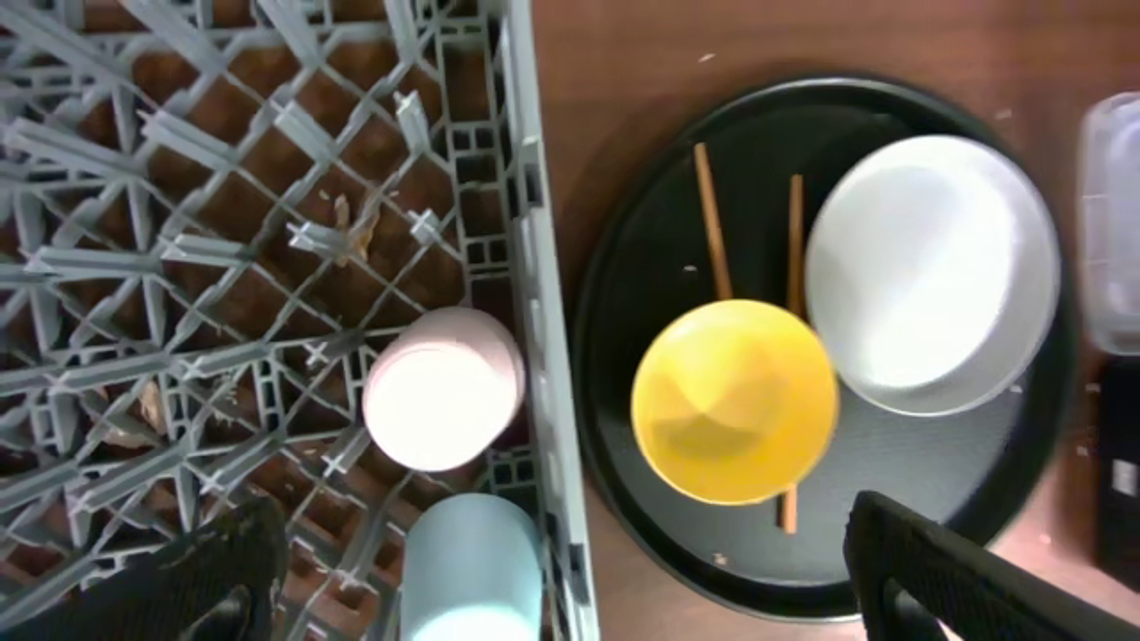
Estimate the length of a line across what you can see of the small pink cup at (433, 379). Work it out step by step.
Real span ≈ 6.0 cm
Opposite edges: (394, 340), (494, 439)
Span in pixels = √((494 - 394)² + (439 - 340)²) = 141 px
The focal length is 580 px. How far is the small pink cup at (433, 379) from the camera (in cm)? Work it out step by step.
Depth = focal length × real span / span in pixels = 580 × 6.0 / 141 = 24.7 cm
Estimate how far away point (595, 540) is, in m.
0.381
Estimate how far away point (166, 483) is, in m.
0.325
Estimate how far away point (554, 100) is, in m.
0.360
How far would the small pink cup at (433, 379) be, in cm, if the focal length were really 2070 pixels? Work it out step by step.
Depth = focal length × real span / span in pixels = 2070 × 6.0 / 141 = 88.1 cm
